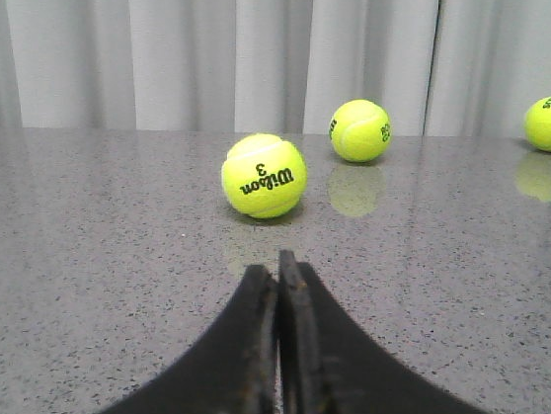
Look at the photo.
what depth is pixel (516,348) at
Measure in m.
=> 0.251 m
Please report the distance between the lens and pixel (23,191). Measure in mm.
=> 459 mm
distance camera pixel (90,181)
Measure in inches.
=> 19.0 in
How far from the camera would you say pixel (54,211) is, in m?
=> 0.414 m
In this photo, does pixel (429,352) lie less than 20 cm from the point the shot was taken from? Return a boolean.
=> False
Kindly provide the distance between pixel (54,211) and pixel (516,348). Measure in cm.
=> 35.6 cm
